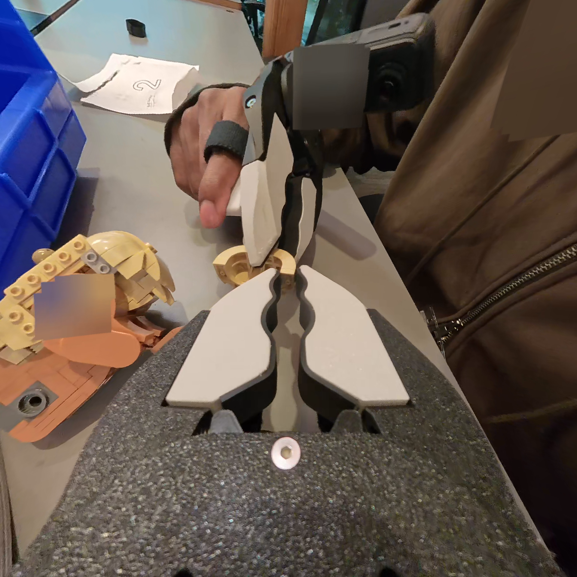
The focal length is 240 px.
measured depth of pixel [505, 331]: 19 centimetres.
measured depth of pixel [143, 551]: 4 centimetres.
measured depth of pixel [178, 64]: 40 centimetres.
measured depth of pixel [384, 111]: 18 centimetres.
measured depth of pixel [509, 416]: 19 centimetres.
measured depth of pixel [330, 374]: 7 centimetres.
